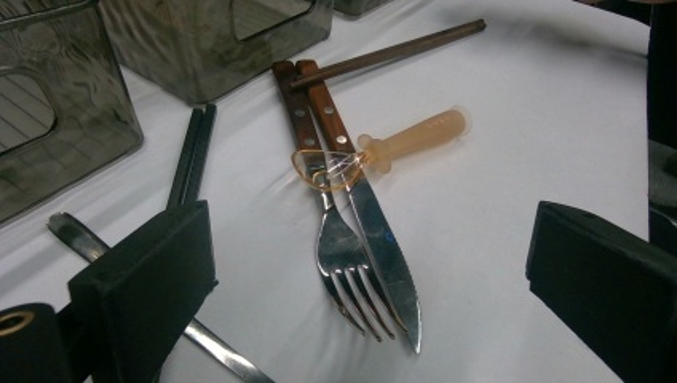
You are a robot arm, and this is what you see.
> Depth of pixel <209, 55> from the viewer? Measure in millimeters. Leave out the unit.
200
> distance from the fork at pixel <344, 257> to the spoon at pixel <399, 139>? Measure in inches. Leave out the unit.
3.2
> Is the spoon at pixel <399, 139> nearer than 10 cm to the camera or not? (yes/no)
No.
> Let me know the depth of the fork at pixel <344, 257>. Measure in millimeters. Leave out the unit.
160
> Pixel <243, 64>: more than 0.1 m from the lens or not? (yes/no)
Yes.
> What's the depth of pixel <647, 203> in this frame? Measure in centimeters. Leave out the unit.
21.8
